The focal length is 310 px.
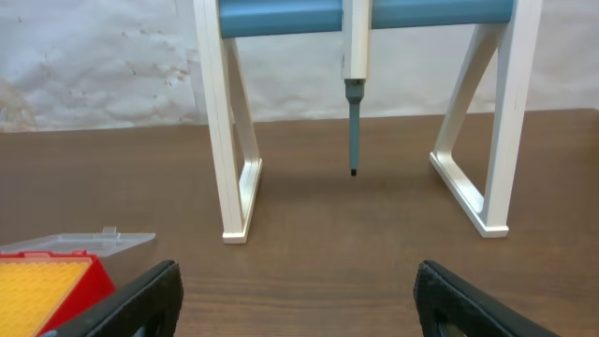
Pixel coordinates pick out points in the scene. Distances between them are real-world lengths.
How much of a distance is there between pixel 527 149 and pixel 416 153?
17.3 cm

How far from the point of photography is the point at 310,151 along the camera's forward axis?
52.1 cm

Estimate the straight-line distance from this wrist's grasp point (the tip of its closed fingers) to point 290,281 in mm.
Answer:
216

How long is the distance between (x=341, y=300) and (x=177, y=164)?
35.7 cm

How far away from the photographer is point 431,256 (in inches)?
12.40

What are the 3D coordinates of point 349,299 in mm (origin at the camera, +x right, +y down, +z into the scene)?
(48, 117, 280)

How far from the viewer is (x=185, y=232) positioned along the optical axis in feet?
1.208

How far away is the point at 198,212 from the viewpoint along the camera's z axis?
399 mm

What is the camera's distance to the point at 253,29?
282 mm

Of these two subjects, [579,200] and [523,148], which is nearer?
[579,200]

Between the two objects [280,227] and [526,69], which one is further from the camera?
[280,227]

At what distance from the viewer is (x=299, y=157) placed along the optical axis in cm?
50.5

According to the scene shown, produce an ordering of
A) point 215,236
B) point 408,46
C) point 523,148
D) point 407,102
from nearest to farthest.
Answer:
point 215,236
point 523,148
point 408,46
point 407,102

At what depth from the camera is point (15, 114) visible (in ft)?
2.127

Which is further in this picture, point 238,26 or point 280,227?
point 280,227

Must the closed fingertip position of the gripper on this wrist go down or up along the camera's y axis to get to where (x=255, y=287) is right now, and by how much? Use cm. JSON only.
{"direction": "down", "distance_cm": 8.3}

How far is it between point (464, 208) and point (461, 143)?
0.186m

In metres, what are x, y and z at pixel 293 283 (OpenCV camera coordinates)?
(-0.004, 0.110, 0.299)

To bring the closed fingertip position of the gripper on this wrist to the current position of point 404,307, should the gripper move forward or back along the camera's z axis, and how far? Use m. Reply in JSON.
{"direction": "forward", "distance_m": 0.169}

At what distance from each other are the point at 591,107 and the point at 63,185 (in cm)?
97.4

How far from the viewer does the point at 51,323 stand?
215 millimetres

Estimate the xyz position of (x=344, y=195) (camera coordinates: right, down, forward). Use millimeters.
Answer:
(64, 32, 412)

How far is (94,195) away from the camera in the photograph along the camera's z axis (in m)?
0.446

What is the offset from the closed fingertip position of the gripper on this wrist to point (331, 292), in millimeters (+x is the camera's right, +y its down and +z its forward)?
(32, 84, 188)

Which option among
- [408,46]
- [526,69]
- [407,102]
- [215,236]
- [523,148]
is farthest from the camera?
[407,102]

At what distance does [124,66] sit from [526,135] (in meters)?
0.745

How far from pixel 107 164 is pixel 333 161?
0.385 metres
